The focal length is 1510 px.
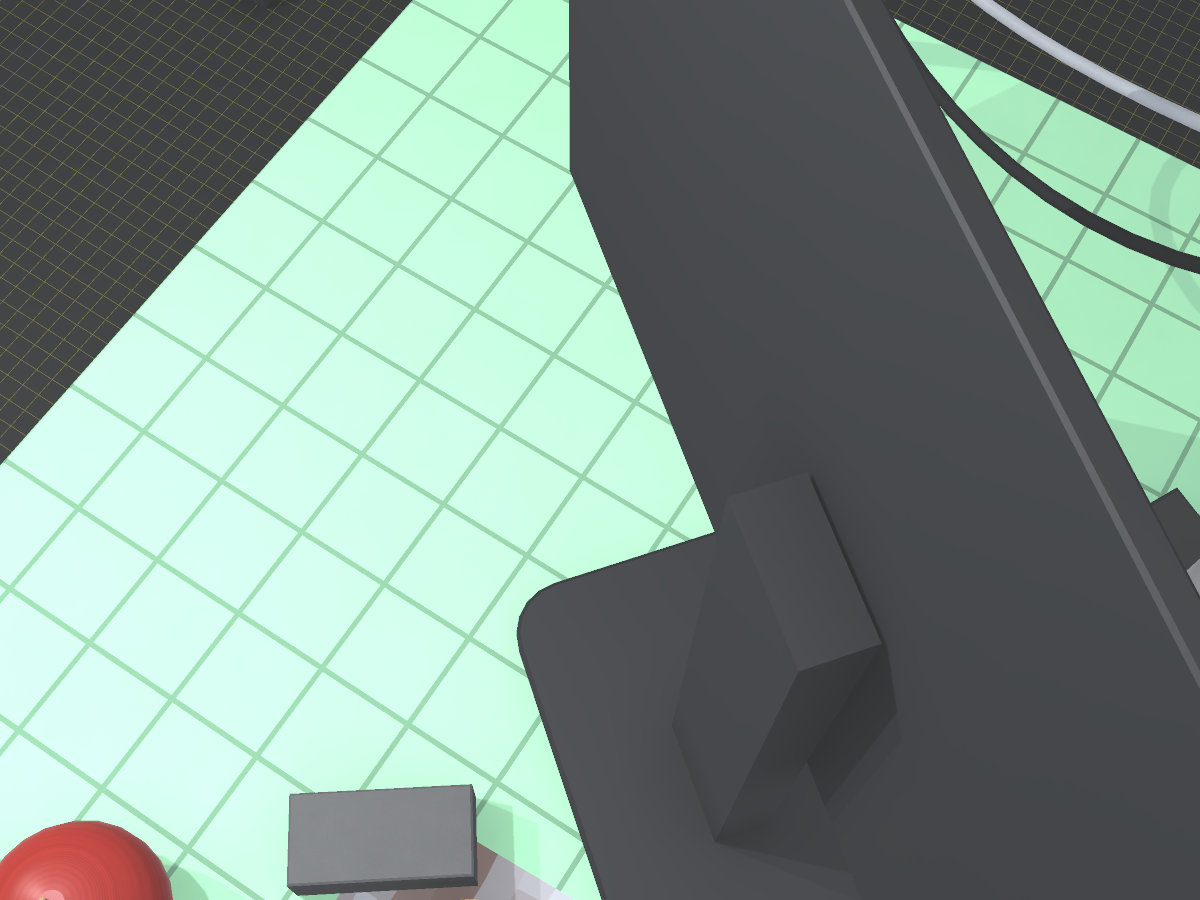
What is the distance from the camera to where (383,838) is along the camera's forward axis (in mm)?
642

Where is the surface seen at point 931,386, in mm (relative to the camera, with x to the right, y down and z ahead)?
(73, -14, 332)

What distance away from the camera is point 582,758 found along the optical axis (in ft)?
2.22

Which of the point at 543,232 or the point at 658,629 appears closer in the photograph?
the point at 658,629

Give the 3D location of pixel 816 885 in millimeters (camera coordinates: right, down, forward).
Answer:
(94, 189, 655)

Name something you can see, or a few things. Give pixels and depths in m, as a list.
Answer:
- block [382, 840]: 0.641 m

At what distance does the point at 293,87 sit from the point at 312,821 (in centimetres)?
124.2

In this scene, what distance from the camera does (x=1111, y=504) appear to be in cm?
26.8

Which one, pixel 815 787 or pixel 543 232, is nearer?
pixel 815 787

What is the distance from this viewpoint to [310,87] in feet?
5.65

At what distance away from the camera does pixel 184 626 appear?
70.9 centimetres

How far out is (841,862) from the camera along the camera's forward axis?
659 millimetres

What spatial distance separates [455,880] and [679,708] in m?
0.12

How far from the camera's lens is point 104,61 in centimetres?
173.3

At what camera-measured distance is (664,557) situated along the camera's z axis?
0.72m

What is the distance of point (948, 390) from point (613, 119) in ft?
0.87

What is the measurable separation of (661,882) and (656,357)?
230mm

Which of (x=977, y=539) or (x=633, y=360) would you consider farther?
(x=633, y=360)
